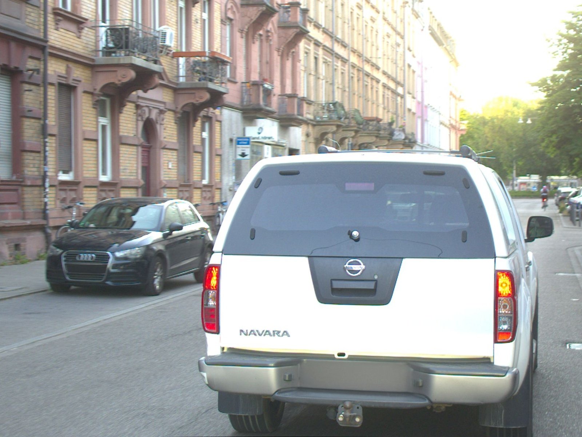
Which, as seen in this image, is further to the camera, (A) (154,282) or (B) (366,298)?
(A) (154,282)

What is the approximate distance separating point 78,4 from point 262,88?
15.2 meters

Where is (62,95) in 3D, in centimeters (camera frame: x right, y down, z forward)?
(-486, -260, 2638)

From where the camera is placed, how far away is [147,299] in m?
17.4

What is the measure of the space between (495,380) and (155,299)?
37.6 ft

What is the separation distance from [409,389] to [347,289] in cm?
60

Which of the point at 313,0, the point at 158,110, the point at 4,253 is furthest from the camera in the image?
the point at 313,0

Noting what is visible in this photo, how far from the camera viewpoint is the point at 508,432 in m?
6.93

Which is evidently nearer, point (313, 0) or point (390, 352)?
point (390, 352)

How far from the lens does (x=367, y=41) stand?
69.1m

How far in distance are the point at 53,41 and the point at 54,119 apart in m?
1.61

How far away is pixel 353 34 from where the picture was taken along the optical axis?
214 ft

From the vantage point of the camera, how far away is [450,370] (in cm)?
644

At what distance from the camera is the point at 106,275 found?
18.0 metres

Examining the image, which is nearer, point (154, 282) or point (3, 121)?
point (154, 282)

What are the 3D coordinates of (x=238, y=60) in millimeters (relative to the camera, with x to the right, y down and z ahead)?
(-1551, -4650, 36985)

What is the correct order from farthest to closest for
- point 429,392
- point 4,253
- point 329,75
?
1. point 329,75
2. point 4,253
3. point 429,392

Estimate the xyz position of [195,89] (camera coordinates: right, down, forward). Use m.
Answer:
(-2.69, -3.61, 35.19)

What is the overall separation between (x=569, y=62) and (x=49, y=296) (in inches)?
2051

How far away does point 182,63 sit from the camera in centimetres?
3485

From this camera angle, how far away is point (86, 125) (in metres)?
28.1

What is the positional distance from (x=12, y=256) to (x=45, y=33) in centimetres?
483

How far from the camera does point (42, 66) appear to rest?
25344 millimetres
